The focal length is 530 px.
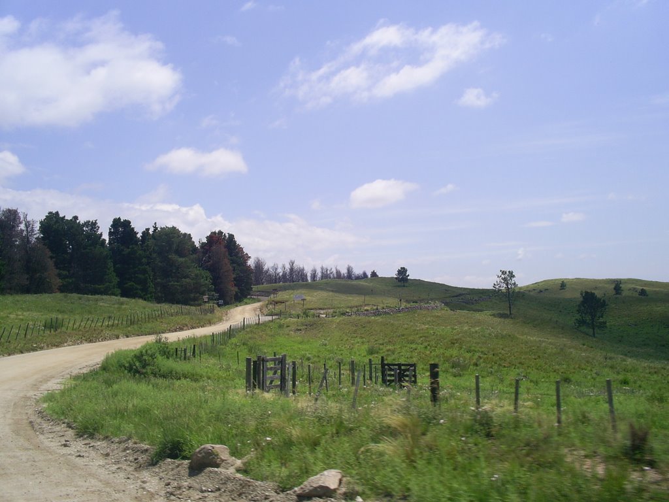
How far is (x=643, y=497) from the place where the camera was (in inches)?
215

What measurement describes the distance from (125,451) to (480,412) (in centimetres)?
656

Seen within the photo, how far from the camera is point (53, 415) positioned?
1388 cm

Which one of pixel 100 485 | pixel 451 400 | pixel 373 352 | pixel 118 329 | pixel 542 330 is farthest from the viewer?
pixel 542 330

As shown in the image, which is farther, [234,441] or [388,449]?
[234,441]

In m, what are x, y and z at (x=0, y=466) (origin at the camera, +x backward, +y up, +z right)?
(-9.31, -3.78, -5.86)

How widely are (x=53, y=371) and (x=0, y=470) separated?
1866 cm

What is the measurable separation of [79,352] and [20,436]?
24.8 meters

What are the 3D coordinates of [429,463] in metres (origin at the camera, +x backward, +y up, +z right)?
(-7.08, -2.84, 1.27)

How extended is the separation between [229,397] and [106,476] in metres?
5.30

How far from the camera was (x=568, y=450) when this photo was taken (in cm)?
711

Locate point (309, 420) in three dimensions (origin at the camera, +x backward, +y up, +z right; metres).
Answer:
(-9.48, -3.03, -0.45)

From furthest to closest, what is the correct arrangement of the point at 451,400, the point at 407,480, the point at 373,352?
the point at 373,352, the point at 451,400, the point at 407,480

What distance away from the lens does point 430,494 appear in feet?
20.1

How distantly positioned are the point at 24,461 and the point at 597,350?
5058 centimetres

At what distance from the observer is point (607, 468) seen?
605 cm

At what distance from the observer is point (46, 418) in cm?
1390

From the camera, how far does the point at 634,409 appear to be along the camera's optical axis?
1053 cm

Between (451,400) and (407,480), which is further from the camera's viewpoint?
(451,400)

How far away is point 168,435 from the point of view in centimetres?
941

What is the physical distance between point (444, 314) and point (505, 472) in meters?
70.0

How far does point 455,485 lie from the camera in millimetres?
6215
